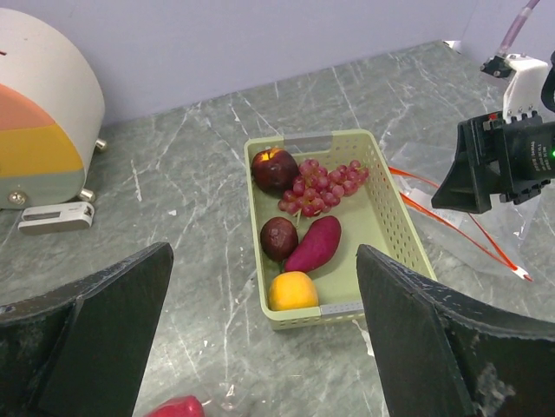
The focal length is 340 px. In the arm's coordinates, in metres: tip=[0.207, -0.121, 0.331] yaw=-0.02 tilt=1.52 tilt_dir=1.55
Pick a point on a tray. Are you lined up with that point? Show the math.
Tray: at (375, 219)
Going straight down, the gripper lands at: (272, 388)
Gap right in the image ≈ 0.161 m
Gap up in the image ≈ 0.245 m
Image right, in the arm's axes = (cos(yaw), sin(yaw)) = (cos(-0.02), sin(-0.02)) = (1.000, -0.020)
Image up, in the arm's axes = (-sin(yaw), cos(yaw)) = (0.020, 1.000)
Move = gap right × image right + gap up × image up = 0.161 × (1.000, -0.020) + 0.245 × (0.020, 1.000) = (0.166, 0.242) m
Target = tip + move = (0.207, -0.121) + (0.166, 0.242) = (0.373, 0.121) m
Distance to move = √(0.166² + 0.242²) = 0.293 m
Lined up (within 0.02 m)? 0.293 ≥ 0.02, so no
